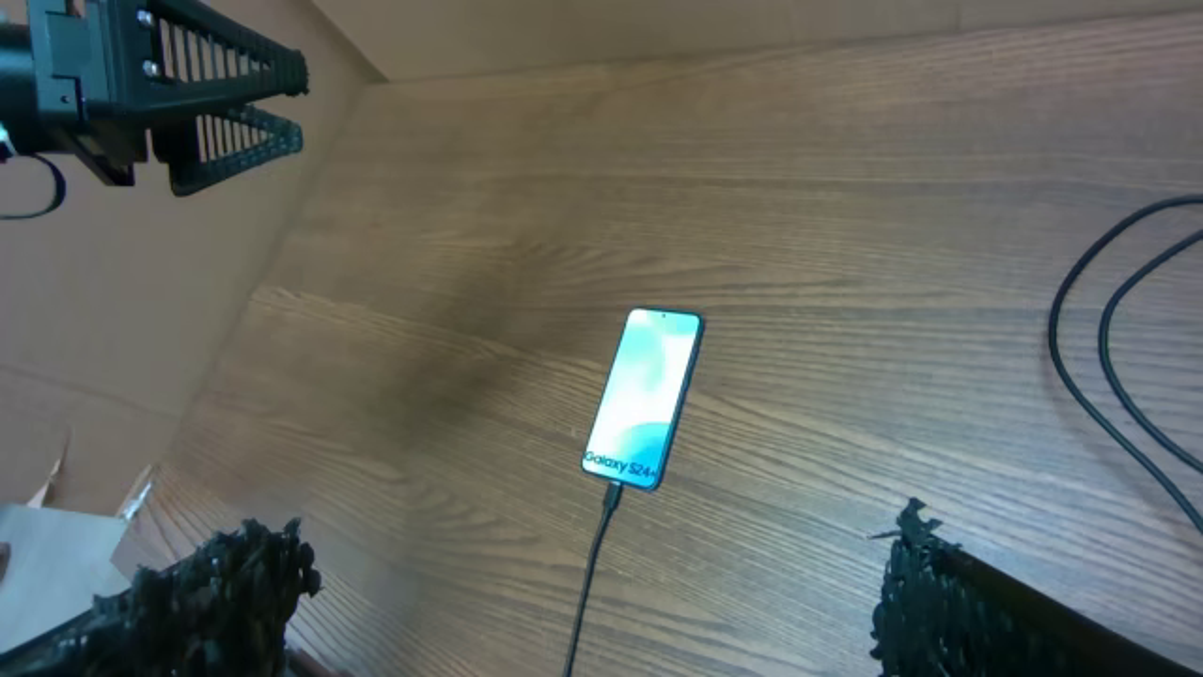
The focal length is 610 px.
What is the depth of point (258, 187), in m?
0.914
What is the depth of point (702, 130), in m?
0.638
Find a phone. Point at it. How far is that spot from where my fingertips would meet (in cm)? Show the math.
Where the fingertips would meet: pixel (595, 560), depth ≈ 9.5 cm
Phone: pixel (628, 444), depth ≈ 52.5 cm
Ahead = object depth - fingertip depth = 52.5 - 9.5 = 43.0 cm
Right of the fingertips ≈ 2.8 cm
Down from the fingertips ≈ 5.9 cm
Straight-line distance = √(ahead² + right² + down²) = √(43.0² + 2.8² + 5.9²) = 43.5 cm
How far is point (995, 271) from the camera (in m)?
0.448
